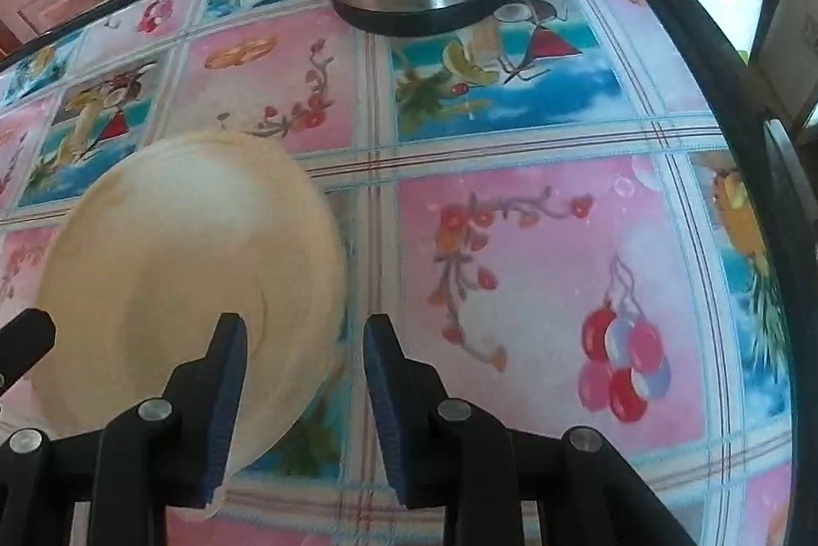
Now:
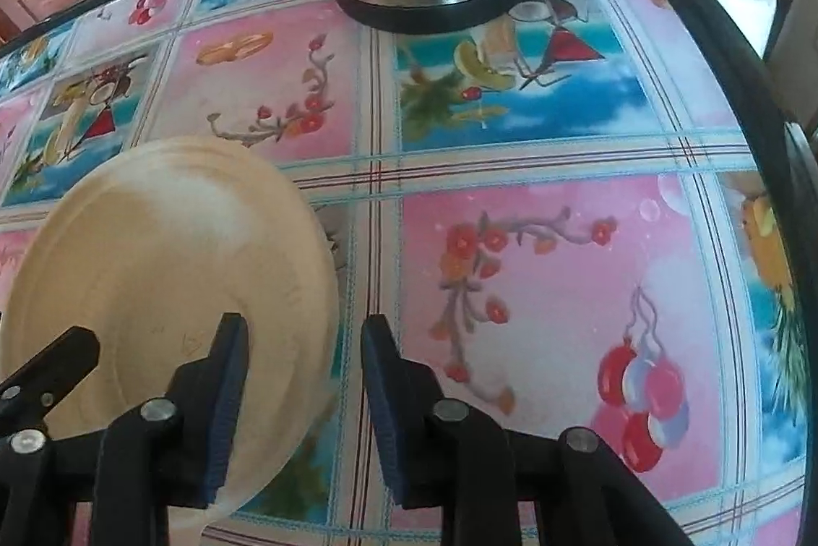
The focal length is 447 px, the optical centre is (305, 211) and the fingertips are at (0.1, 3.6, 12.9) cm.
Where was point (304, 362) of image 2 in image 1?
[313, 333]
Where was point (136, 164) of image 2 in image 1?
[157, 157]
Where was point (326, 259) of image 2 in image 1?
[332, 239]
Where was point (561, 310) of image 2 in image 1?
[545, 277]
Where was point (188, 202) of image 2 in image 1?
[205, 191]
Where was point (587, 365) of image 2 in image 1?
[571, 326]
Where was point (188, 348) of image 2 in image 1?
[204, 332]
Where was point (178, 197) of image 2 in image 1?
[196, 186]
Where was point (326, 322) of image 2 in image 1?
[333, 296]
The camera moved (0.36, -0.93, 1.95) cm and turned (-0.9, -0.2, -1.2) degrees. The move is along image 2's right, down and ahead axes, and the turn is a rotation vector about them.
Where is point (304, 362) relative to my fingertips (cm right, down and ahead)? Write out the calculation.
Match in image 1: (313, 333)
Lens distortion: too large to triangulate
Estimated depth ~ 10.8 cm
Right of the camera ~ 0.0 cm
Down from the camera ~ 3.8 cm
From the fingertips = (right, down, depth) - fingertips = (0.0, 3.8, 10.8) - (0.1, 3.6, 12.9) = (-0.1, 0.2, -2.1) cm
Between the fingers? yes
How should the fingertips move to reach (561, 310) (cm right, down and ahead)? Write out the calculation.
Match in image 1: (545, 277)
Lens distortion: too large to triangulate
Estimated depth ~ 13.5 cm
Right of the camera ~ 9.0 cm
Down from the camera ~ 3.5 cm
From the fingertips = (right, down, depth) - fingertips = (9.0, 3.5, 13.5) - (0.1, 3.6, 12.9) = (8.9, -0.1, 0.6) cm
Between the fingers? no
